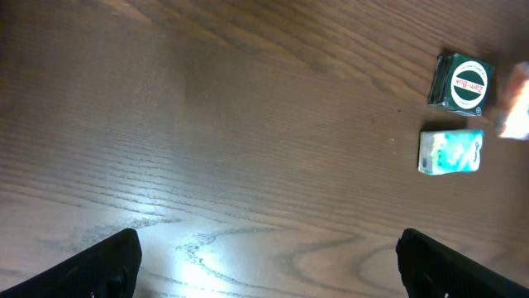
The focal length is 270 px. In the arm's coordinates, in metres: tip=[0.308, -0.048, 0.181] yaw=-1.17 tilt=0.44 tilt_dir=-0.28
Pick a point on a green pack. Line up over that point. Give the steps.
Green pack: at (464, 74)
Going straight down, the gripper lands at: (212, 161)
Gap right in the image ≈ 0.292 m
Gap up in the image ≈ 0.099 m
Image right, in the arm's axes = (cos(yaw), sin(yaw)) = (cos(-1.17), sin(-1.17)) = (0.390, -0.921)
Image up, in the arm's axes = (-sin(yaw), cos(yaw)) = (0.921, 0.390)
Move = gap right × image right + gap up × image up = 0.292 × (0.390, -0.921) + 0.099 × (0.921, 0.390) = (0.205, -0.230) m
Target = tip + move = (0.308, -0.048) + (0.205, -0.230) = (0.513, -0.278) m
Length of the move = √(0.205² + (-0.230)²) = 0.308 m
Lined up before moving (within 0.02 m)? 0.308 ≥ 0.02, so no
